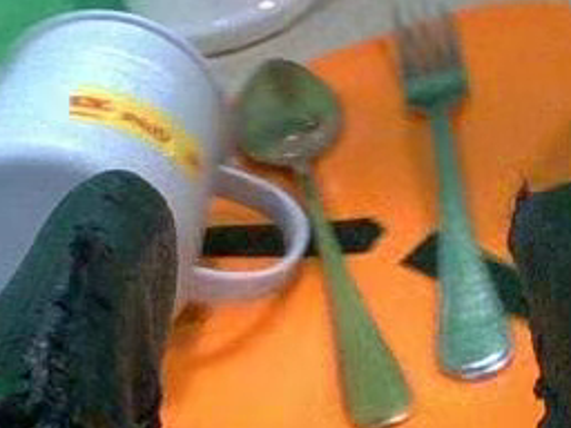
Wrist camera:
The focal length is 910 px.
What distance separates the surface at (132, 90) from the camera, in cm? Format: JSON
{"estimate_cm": 25.8}
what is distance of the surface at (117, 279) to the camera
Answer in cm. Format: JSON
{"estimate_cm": 8.3}
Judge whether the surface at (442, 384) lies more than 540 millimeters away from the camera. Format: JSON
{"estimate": false}
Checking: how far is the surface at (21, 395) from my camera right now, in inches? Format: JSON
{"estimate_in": 2.6}
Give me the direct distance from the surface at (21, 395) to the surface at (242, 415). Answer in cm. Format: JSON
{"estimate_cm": 18.6}
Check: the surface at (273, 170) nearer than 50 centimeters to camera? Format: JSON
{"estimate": true}
